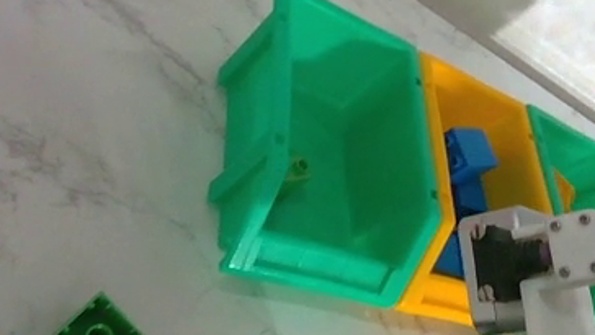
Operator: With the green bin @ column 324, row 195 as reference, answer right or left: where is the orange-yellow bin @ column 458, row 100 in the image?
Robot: Right.
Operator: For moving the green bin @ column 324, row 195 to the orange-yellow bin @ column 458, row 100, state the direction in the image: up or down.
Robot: Up.
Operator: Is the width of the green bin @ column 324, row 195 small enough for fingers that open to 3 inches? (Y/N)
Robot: N.
